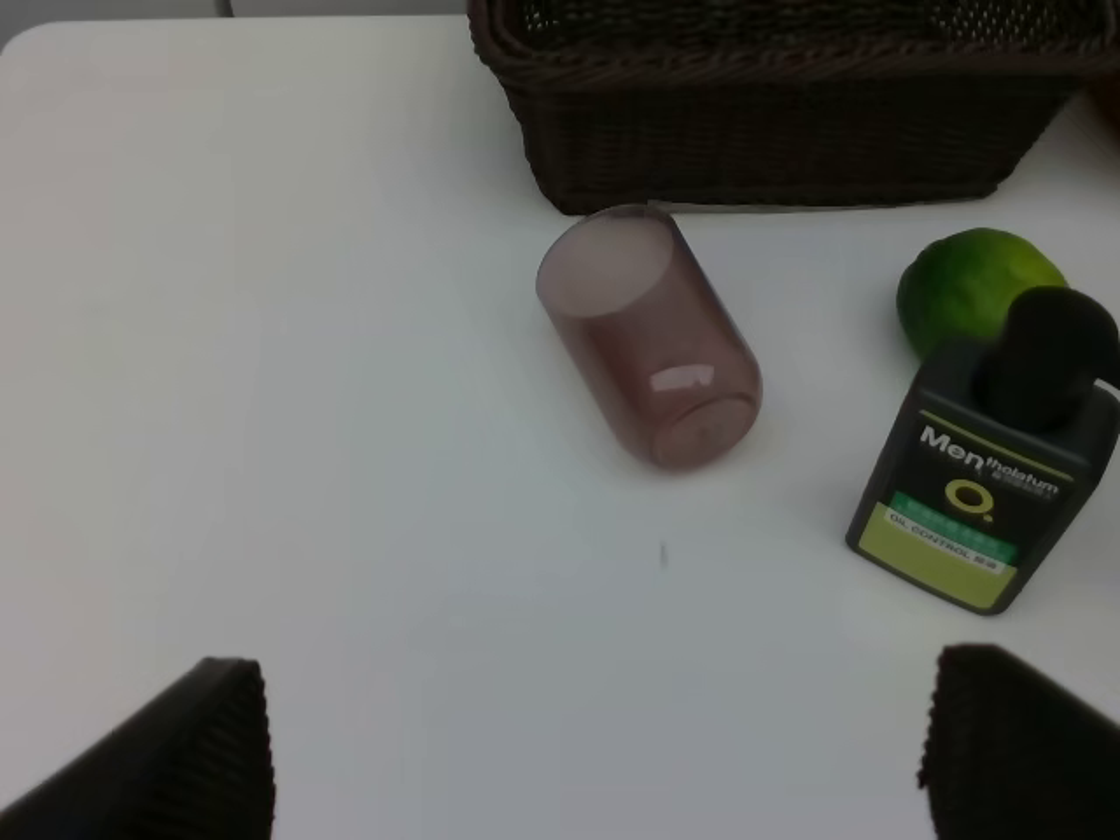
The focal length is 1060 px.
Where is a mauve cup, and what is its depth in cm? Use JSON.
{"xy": [650, 342], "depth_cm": 40.8}
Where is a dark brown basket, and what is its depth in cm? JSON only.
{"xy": [769, 123], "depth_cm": 48.0}
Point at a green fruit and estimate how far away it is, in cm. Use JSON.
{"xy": [975, 286], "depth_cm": 44.0}
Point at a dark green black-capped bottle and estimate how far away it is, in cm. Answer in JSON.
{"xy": [989, 482], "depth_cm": 34.3}
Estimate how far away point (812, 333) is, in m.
0.49
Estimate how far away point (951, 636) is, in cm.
40.1
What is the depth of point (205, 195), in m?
0.54
